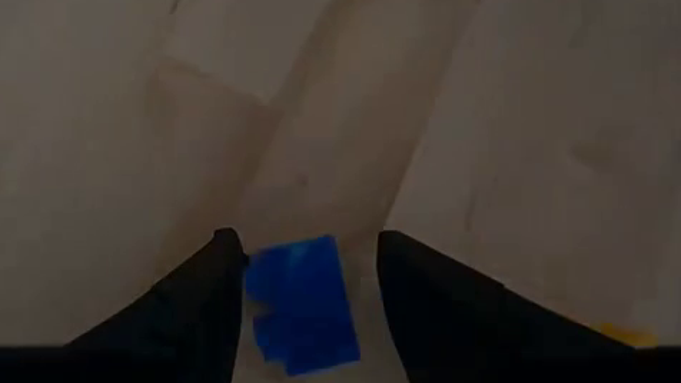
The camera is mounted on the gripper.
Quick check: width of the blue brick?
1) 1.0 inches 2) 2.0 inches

1) 1.0 inches

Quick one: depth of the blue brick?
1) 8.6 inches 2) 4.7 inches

2) 4.7 inches

